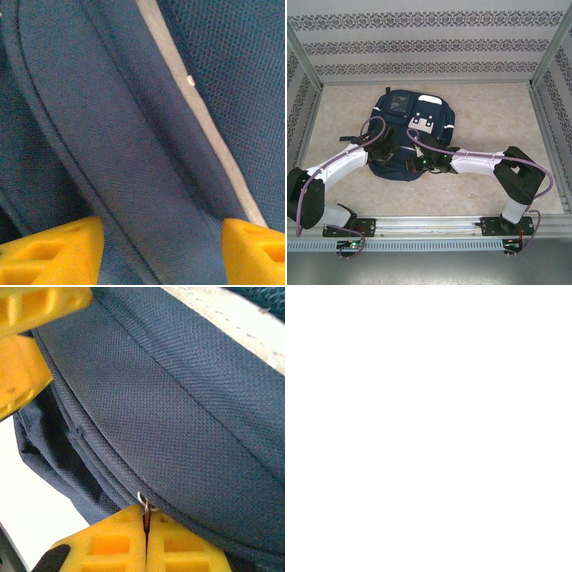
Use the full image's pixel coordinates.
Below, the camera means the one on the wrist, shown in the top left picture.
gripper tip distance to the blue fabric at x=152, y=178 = 2.1 centimeters
